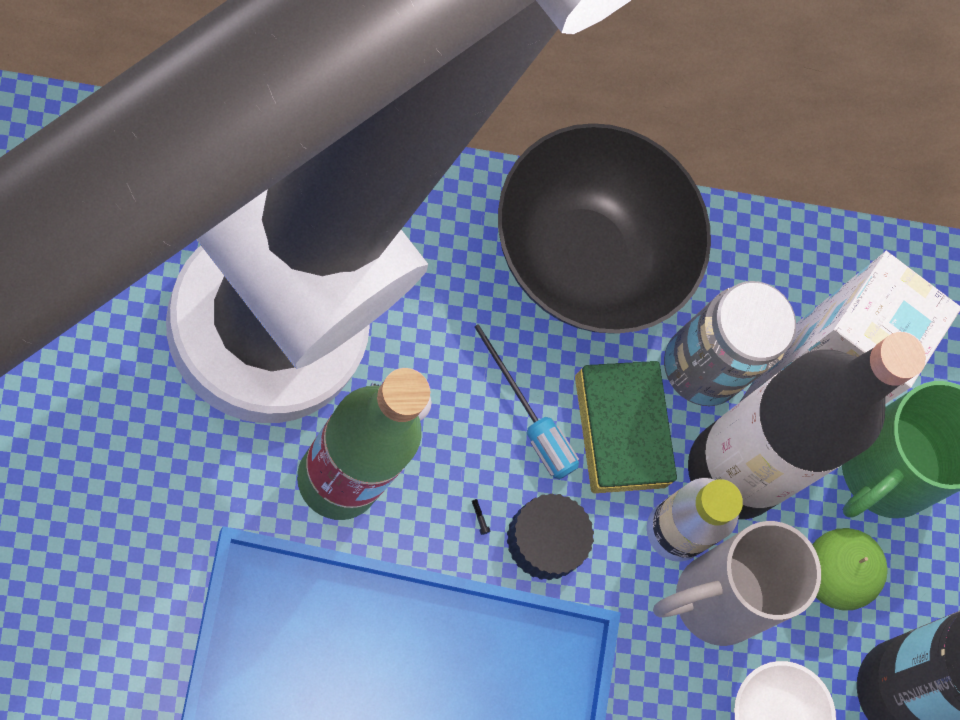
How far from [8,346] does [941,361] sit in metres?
0.926

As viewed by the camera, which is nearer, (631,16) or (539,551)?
(539,551)

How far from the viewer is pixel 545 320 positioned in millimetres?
1674

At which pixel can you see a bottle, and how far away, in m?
[694,518], 1.571 m

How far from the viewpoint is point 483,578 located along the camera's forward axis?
160.6 cm

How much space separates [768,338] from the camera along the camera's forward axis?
1581mm

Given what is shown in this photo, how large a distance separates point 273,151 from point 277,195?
345mm

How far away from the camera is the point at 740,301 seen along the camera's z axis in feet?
5.198

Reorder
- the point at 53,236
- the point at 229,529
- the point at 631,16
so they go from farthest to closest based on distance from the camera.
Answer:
the point at 631,16 > the point at 229,529 > the point at 53,236

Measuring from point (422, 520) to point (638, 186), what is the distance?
0.307m

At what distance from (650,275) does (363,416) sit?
1.122 feet

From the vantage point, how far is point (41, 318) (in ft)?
3.324

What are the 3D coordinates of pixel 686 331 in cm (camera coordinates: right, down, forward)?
(15.0, -2.1, 163.8)

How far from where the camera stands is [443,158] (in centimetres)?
126.3

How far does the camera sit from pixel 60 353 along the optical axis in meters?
1.579

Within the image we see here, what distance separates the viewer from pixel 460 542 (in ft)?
5.281

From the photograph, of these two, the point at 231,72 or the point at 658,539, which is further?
the point at 658,539

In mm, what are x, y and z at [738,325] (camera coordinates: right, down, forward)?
(181, -24, 1579)

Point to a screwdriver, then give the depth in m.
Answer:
(541, 429), 1.626 m
